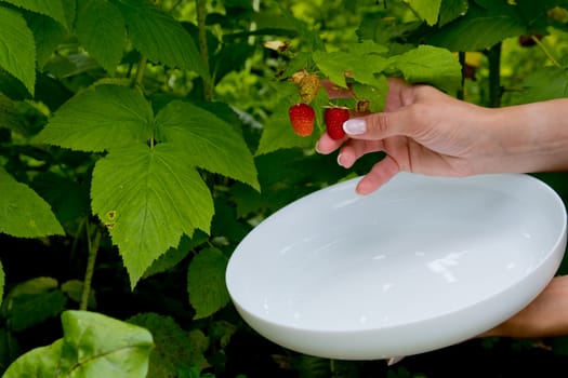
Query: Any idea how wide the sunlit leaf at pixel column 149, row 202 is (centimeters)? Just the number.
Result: 8.5
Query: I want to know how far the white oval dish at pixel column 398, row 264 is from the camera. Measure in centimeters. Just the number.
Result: 97.5
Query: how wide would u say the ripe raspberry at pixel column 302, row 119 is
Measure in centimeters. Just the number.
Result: 1.9
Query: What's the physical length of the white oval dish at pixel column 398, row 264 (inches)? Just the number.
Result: 10.3
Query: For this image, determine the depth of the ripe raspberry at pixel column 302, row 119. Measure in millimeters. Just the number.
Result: 908
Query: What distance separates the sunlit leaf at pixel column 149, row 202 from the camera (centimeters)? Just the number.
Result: 87.5
